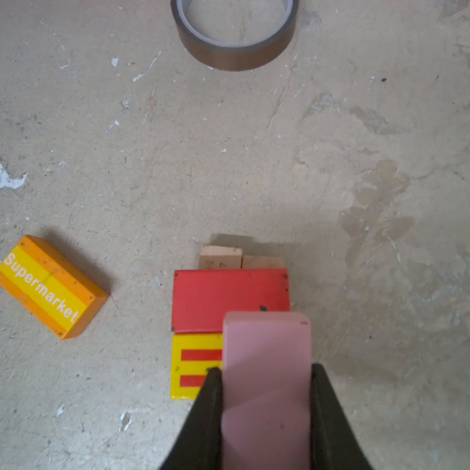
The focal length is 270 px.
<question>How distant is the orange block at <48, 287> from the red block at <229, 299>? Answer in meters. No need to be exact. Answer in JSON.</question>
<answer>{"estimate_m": 0.11}</answer>
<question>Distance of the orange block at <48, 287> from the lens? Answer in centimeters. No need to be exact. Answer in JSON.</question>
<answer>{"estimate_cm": 15}</answer>
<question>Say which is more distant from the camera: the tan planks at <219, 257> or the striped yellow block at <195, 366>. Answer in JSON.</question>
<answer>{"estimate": "tan planks"}</answer>
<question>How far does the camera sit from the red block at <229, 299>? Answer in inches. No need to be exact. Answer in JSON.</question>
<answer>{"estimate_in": 5}</answer>
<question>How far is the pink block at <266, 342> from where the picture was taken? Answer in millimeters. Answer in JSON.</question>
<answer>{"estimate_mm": 87}</answer>
